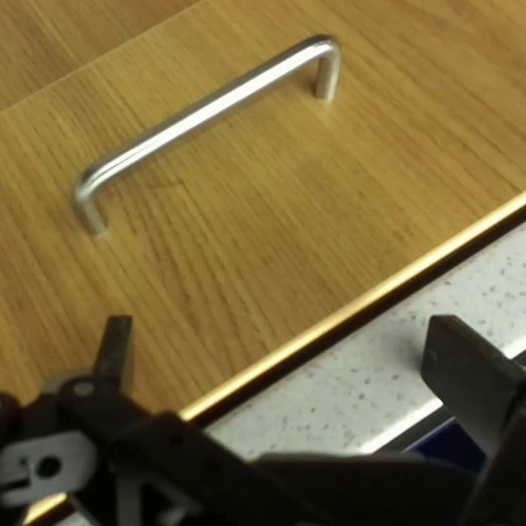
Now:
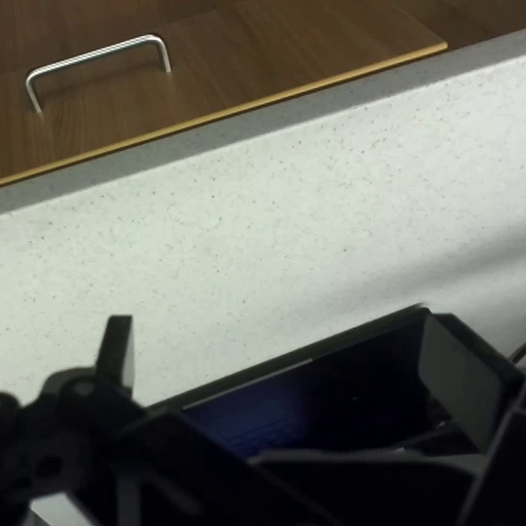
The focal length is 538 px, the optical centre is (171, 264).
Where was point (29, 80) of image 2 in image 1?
[87, 193]
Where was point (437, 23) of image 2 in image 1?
out of view
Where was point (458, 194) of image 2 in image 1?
out of view
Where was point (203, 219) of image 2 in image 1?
hidden
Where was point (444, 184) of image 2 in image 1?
out of view
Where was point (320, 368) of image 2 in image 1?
hidden
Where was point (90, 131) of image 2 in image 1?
[257, 286]
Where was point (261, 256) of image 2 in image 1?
hidden
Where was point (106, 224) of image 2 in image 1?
hidden
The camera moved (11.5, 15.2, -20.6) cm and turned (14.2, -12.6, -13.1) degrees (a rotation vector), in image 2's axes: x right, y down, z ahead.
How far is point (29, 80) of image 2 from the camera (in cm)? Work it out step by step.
Match in image 1: (87, 193)
Lens distortion: small
Without the rotation = (87, 193) rotated by (-14.2, 12.6, 13.1) degrees = (209, 323)
Disparity in y = 323 - 80 = 243 px
Pixels from centre = 323 - 264 = 59 px
Depth = (focal length · move down - pixels from centre · move ahead) / disparity = (538 · 15.2 - 59 · (-20.6)) / 243 = (8177.6 - (-1215.4)) / 243 = 9393 / 243 = 38.7 cm
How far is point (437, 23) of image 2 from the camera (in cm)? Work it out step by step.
Match in image 1: out of view, so can't triangulate
Estimated depth ≈ 37.9 cm
